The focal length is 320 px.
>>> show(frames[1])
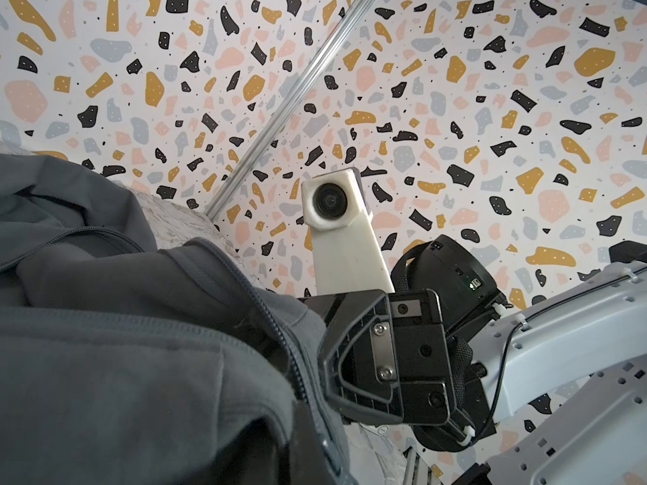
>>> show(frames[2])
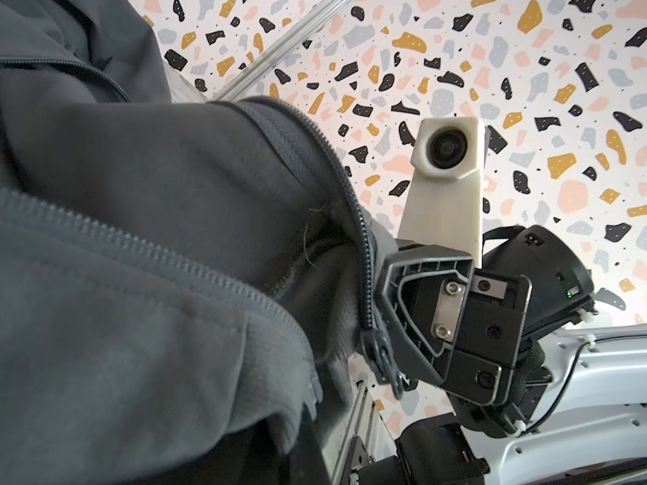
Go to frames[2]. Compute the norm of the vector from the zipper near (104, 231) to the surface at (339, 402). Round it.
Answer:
Approx. 9cm
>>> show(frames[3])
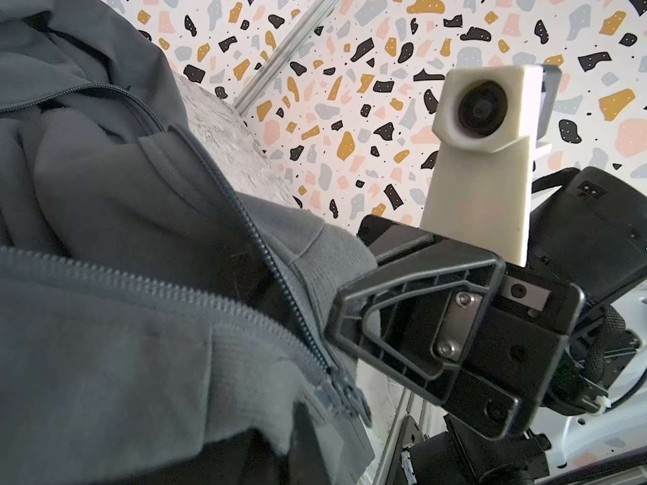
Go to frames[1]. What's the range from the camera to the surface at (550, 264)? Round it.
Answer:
Approx. 72cm
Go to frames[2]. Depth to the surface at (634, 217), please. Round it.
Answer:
Approx. 70cm
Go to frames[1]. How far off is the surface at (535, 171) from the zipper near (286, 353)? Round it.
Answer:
Approx. 80cm
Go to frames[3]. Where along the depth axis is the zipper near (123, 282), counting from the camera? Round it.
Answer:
Approx. 7cm
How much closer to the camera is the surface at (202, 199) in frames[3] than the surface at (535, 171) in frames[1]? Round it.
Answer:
64cm
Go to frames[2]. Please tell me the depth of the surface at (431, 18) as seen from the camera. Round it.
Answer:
Approx. 76cm
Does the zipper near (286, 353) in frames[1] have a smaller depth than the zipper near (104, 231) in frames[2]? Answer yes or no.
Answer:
No
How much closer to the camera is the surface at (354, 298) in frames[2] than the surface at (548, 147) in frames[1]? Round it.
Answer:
64cm
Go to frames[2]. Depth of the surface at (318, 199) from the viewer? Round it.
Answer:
Approx. 11cm
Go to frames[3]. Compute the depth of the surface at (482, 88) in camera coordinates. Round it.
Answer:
Approx. 15cm
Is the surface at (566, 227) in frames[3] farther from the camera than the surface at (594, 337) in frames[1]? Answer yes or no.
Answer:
No
